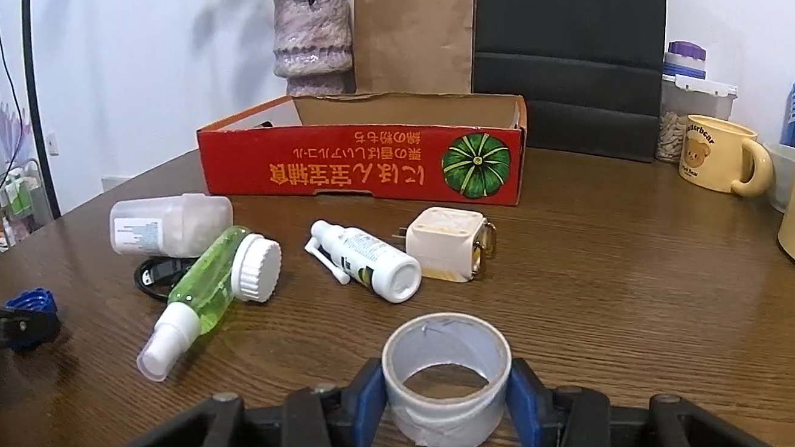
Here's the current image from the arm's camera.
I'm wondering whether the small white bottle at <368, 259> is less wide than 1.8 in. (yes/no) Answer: yes
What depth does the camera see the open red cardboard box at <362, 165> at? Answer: 15.6 in
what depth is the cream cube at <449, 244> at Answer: 10.7 in
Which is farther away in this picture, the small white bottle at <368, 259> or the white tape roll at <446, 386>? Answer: the small white bottle
